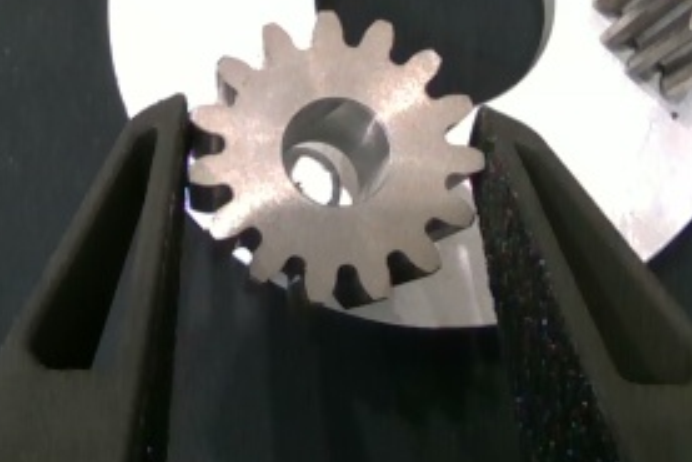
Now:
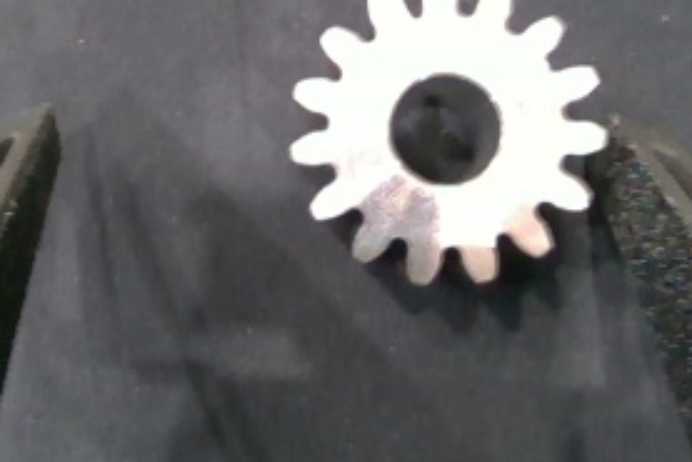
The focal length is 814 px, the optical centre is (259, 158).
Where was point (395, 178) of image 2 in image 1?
out of view
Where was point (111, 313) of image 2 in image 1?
out of view
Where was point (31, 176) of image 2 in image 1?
on the gripper
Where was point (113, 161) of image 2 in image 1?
out of view
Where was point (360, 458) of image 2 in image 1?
out of view
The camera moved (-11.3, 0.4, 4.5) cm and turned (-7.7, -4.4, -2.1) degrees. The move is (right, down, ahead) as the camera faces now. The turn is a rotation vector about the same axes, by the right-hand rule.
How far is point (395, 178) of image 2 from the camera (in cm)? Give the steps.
Same point in image 1: out of view, so can't triangulate
Depth ≈ 11.2 cm
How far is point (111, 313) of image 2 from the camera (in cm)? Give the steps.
Same point in image 1: out of view, so can't triangulate
Depth ≈ 13.9 cm
